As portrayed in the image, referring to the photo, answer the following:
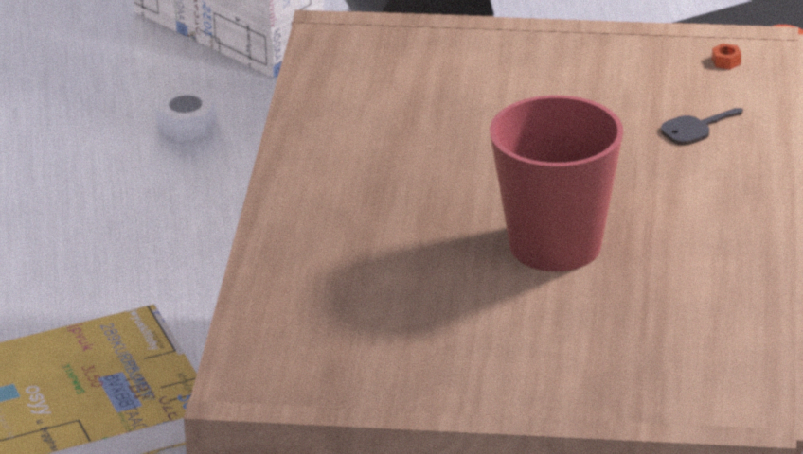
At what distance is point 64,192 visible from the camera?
2.216 metres

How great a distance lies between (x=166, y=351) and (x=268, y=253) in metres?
0.313

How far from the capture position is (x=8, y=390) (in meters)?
1.984

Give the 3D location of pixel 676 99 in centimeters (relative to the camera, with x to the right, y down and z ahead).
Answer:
(16.4, -7.6, 184.6)

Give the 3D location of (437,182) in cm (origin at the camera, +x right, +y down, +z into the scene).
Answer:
(2.1, -2.6, 177.7)

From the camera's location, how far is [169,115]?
226.1 centimetres

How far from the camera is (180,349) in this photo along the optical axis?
201.7cm

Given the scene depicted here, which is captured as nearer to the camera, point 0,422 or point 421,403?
point 421,403

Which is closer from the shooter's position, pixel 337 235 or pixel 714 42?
pixel 337 235

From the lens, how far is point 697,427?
158.0 centimetres

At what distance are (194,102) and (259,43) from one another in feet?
0.264

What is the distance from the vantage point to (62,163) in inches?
88.54

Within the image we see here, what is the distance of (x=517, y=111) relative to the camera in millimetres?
1701

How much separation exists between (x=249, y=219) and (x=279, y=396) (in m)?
0.168

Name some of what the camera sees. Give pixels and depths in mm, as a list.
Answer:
- key [693,127]: 1814 mm

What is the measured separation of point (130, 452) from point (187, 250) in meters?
0.234

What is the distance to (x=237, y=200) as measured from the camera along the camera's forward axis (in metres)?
2.202

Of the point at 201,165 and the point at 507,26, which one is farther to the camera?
the point at 201,165
